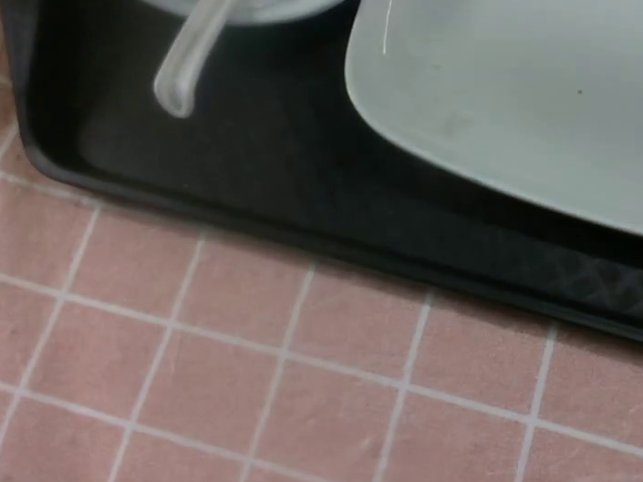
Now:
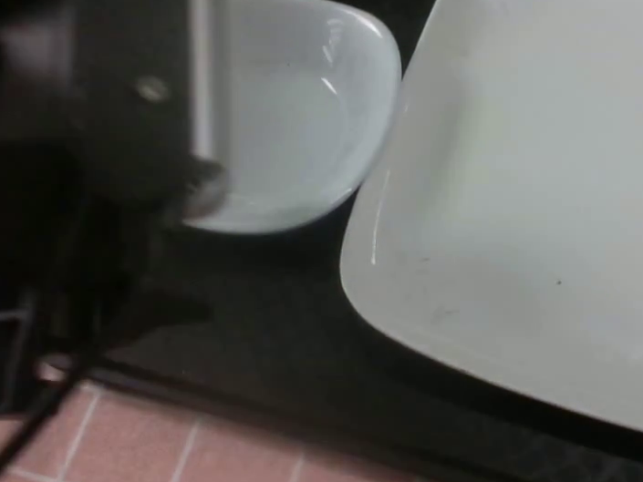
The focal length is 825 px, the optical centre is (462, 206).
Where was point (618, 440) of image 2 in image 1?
[640, 252]
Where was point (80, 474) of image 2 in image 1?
[86, 286]
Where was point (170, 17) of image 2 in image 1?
moved
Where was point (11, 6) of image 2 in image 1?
moved
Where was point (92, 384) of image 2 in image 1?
[91, 197]
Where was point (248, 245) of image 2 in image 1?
[247, 53]
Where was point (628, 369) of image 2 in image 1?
out of view
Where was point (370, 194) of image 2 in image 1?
out of view
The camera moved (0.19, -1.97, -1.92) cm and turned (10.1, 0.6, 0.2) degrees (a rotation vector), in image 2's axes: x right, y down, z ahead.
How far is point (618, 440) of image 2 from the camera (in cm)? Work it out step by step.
Match in image 1: (640, 252)
Lens distortion: small
With the camera's turn undone = (640, 252) rotated by (-10.1, -0.6, -0.2) degrees = (636, 400)
Disparity in y = 400 − 440 = -40 px
Pixels from centre = 400 − 206 = 194 px
Depth = (focal length × move down − pixels from centre × move ahead) ÷ disparity = (825 × (-1.97) − 194 × (-1.92)) ÷ (-40) = (-1625.25 − (-372.48)) ÷ (-40) = -1252.77 ÷ (-40) = 31.3 cm
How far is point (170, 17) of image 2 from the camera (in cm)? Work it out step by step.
Match in image 1: it moved, so can't triangulate
Depth ≈ 19.4 cm
